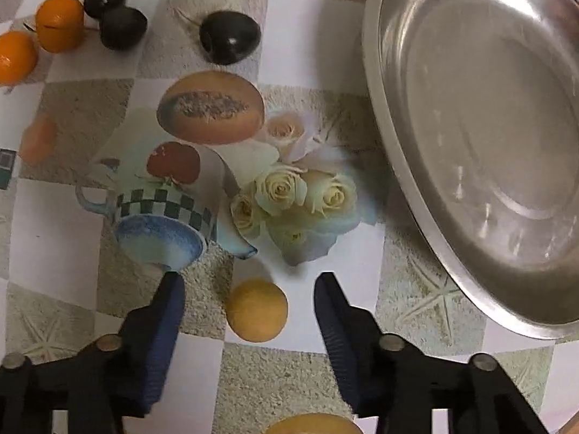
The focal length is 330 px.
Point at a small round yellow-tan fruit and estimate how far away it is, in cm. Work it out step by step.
Location: (256, 309)
Opposite edges: (225, 310), (288, 310)
Apparent size = 288 − 225 = 63 px
Actual size ≈ 2.5 cm
Distance from the camera = focal length × actual size / apparent size = 330 × 2.5 / 63 = 13.1 cm
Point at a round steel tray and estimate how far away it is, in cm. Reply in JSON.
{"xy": [512, 126], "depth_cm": 14.0}
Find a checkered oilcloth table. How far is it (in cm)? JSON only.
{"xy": [301, 52], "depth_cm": 15.7}
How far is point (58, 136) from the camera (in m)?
0.164
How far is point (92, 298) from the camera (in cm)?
14.9
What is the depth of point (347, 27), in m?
0.156
